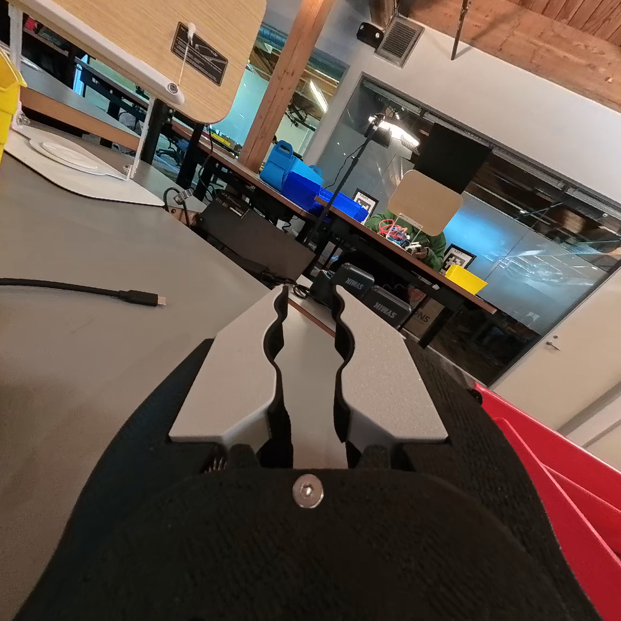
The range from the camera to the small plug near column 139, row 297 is 0.2 m.
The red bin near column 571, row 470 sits 0.2 m from the camera.
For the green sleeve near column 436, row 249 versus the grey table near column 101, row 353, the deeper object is the green sleeve.
